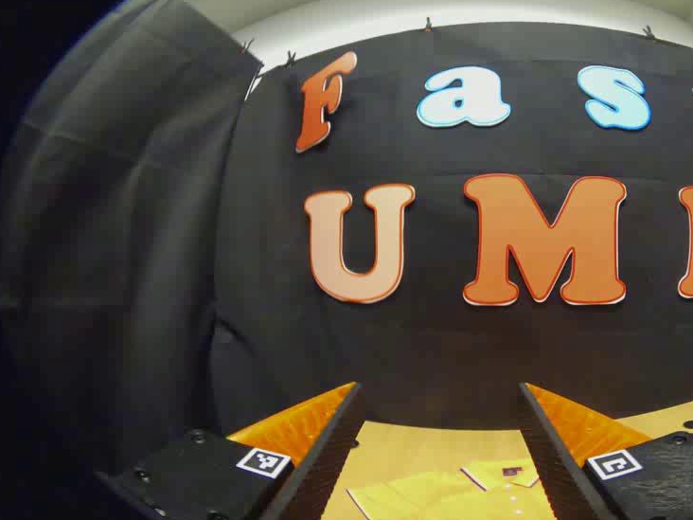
**Between the surface at (212, 347) and the surface at (453, 142), how far is it?
[a] 891 millimeters
[b] 2949 millimeters
[c] 1620 millimeters**
a

**How do the surface at (641, 177) and the surface at (212, 347) compare, which is closer to the camera?
[a] the surface at (641, 177)
[b] the surface at (212, 347)**
a

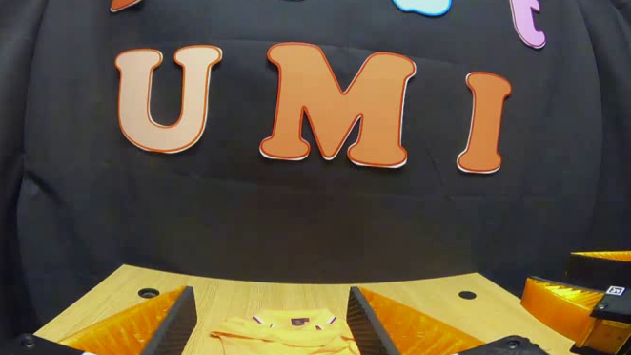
**Between the surface at (398, 10) and the surface at (174, 180), how far is it?
[a] 1717 millimeters
[b] 1000 millimeters
[c] 582 millimeters
[d] 339 millimeters**
c

